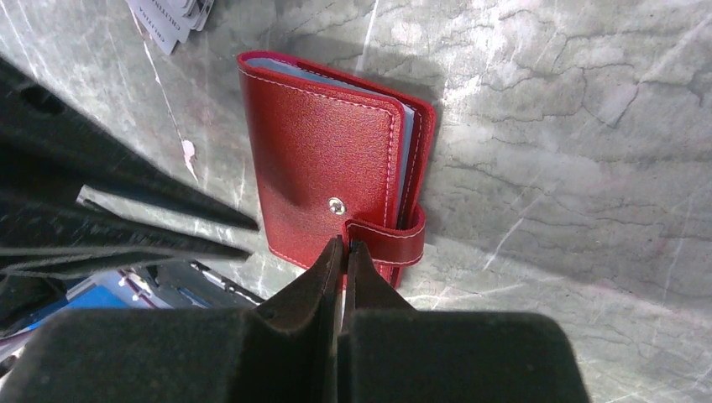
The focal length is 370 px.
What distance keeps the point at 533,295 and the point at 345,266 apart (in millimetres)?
76

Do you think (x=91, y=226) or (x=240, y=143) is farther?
(x=240, y=143)

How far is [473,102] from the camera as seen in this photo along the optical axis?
11.3 centimetres

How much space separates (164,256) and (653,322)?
7.07 inches

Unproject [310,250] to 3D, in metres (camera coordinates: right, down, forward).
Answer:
(-0.026, 0.025, 0.178)

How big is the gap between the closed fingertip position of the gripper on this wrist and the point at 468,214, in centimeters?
4.9

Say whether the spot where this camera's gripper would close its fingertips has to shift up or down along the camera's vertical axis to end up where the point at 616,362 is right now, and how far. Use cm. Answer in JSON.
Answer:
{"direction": "down", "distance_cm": 4.3}

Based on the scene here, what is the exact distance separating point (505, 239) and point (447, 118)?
50 millimetres

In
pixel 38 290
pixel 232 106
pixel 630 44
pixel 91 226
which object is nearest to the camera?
pixel 630 44

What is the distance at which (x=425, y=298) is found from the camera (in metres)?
0.178

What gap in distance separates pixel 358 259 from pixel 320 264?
0.042 feet

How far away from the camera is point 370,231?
0.143 meters

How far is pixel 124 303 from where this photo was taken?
1.917 ft

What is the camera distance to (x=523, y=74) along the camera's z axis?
0.101 meters

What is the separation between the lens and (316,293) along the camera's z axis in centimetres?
8.7

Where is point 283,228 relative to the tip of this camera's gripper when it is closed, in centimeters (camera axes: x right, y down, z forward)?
(-3.3, -0.4, 3.0)

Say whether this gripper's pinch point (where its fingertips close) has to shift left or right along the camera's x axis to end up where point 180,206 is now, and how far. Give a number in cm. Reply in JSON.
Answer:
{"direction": "left", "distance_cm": 6.0}

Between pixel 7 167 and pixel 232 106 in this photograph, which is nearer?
pixel 7 167

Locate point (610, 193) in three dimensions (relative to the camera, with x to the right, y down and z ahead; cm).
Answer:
(7.2, -0.2, 10.5)

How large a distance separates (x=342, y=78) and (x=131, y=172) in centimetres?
7.8

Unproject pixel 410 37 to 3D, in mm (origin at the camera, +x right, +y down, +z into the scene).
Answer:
(15, -50, 112)

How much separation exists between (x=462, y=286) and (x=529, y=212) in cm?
5.1

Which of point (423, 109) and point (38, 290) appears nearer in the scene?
point (423, 109)

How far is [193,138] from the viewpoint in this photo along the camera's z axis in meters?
0.215

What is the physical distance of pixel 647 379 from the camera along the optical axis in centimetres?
13.3

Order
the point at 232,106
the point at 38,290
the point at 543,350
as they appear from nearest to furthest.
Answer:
the point at 543,350 → the point at 232,106 → the point at 38,290

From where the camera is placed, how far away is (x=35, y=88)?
0.339ft
